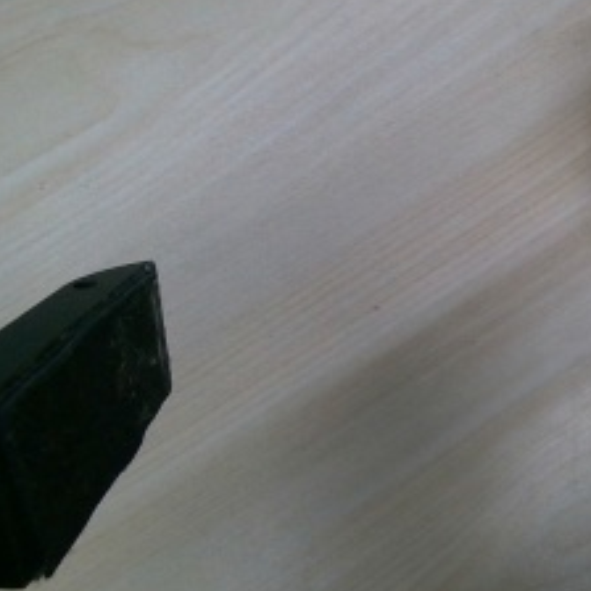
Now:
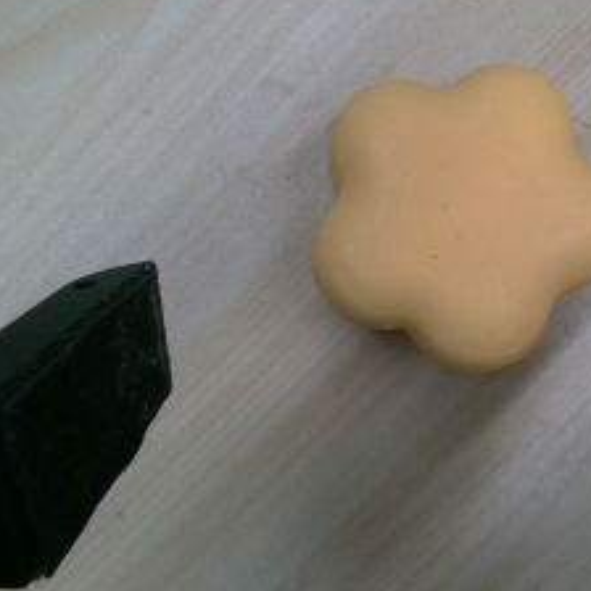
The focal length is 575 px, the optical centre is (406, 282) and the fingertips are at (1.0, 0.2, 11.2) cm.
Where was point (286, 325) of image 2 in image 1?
[554, 171]
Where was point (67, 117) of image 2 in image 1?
out of view
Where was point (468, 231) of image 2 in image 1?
out of view
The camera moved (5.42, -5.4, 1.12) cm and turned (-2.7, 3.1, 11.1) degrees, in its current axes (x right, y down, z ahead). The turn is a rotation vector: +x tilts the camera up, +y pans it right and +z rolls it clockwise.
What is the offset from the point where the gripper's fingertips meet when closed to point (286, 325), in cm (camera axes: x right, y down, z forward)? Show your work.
Same point in image 1: (554, 171)
Lens distortion: small
Corrected for the turn = (554, 171) rotated by (2.7, -3.1, -11.1) degrees = (496, 121)
Parallax in x = 496 - 286 = 210 px
Pixels from centre = 496 - 406 = 90 px
Depth = (focal length * move right - pixels from centre * move ahead) / parallax = (575 * 5.42 - 90 * 1.12) / 210 = (3116.5 - 100.8) / 210 = 3015.7 / 210 = 14.4 cm
Right of the camera = (x - centre x) * depth / focal length = (286 - 406) * 14.4 / 575 = -3.0 cm
Down from the camera = (y - centre y) * depth / focal length = (325 - 282) * 14.4 / 575 = 1.1 cm
From the fingertips = (right, down, depth) - fingertips = (-3.0, 1.1, 14.4) - (1.0, 0.2, 11.2) = (-4.0, 0.9, 3.2) cm
Would closing now pinch that exact spot? no
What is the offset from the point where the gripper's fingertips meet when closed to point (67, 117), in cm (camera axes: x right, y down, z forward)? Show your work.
Same point in image 1: out of view, so can't triangulate
Estimated depth ≈ 14.3 cm
Right of the camera = (x - centre x) * depth / focal length = (67 - 406) * 14.3 / 575 = -8.4 cm
Down from the camera = (y - centre y) * depth / focal length = (117 - 282) * 14.3 / 575 = -4.1 cm
From the fingertips = (right, down, depth) - fingertips = (-8.4, -4.1, 14.3) - (1.0, 0.2, 11.2) = (-9.4, -4.3, 3.1) cm
Would closing now pinch that exact spot? no
